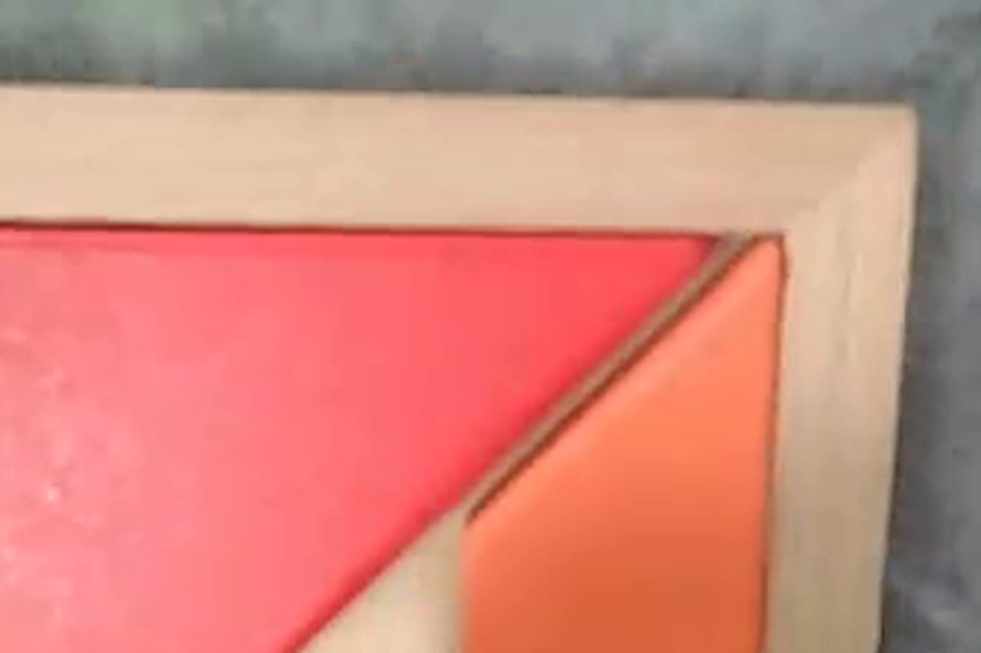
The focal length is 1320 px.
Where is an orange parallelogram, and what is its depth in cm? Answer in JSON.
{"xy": [622, 595], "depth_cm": 11.1}
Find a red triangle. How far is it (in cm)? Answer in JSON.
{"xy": [139, 440], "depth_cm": 10.7}
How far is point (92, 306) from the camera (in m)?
0.104
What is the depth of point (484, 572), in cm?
11.0
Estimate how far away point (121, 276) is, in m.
0.103
